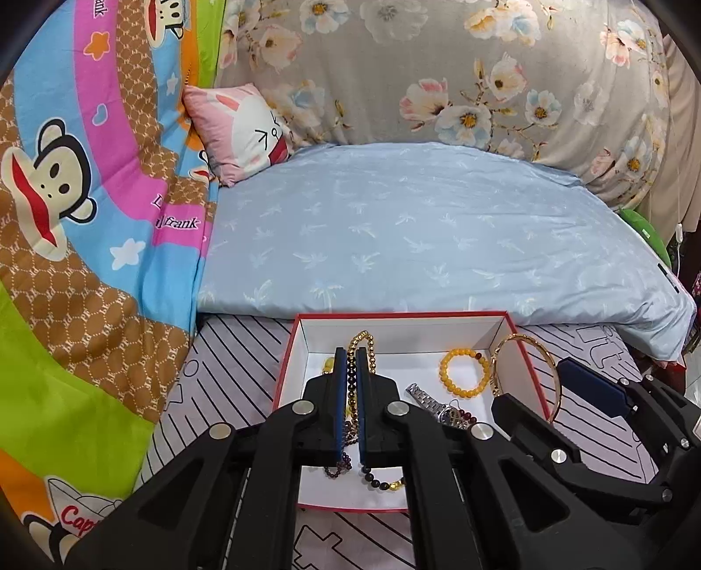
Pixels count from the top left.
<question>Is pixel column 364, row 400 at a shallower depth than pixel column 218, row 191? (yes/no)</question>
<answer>yes</answer>
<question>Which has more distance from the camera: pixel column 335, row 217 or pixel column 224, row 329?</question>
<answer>pixel column 335, row 217</answer>
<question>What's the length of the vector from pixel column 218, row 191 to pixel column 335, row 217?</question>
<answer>397 millimeters</answer>
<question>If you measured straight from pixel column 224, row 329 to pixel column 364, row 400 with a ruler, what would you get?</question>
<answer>307 millimeters</answer>
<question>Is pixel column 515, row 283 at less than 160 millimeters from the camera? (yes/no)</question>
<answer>no</answer>
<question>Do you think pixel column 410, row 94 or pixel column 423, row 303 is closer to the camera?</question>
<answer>pixel column 423, row 303</answer>
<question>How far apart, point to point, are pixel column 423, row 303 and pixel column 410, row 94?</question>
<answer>826 millimeters</answer>
